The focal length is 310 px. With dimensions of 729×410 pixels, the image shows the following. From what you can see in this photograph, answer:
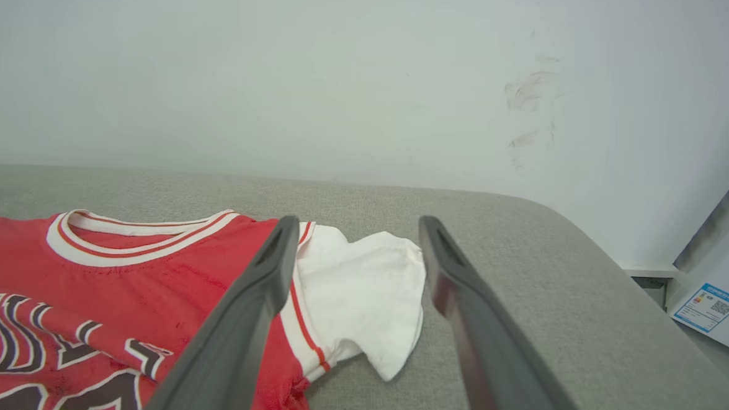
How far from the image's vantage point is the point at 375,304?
218mm

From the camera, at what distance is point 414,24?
1.570 ft

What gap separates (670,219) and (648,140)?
0.239m

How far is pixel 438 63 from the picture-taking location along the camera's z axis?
50.7 centimetres

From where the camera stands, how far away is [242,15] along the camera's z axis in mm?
467

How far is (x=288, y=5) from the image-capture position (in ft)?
1.514

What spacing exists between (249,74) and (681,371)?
2.069ft

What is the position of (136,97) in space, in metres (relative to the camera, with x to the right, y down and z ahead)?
(-0.415, -0.197, 0.526)

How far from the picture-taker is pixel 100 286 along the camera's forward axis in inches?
8.39

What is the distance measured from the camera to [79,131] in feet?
1.822

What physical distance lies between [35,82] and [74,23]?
0.504 ft

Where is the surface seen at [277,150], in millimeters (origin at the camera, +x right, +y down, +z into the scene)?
(-169, -107, 580)

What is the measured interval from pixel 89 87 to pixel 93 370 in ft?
1.911

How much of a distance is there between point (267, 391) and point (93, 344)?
4.41 inches

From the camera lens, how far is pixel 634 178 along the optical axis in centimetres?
62.2

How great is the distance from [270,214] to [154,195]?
0.139 metres

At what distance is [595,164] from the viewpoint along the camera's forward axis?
0.604m

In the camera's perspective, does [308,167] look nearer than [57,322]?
No

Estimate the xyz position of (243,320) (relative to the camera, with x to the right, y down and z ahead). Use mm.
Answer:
(-28, 27, 69)

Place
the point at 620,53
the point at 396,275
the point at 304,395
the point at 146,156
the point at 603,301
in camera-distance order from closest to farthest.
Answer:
the point at 304,395, the point at 396,275, the point at 603,301, the point at 620,53, the point at 146,156

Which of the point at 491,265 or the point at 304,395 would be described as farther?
the point at 491,265

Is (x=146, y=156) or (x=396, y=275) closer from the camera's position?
(x=396, y=275)

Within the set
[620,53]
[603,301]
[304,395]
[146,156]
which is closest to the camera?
[304,395]
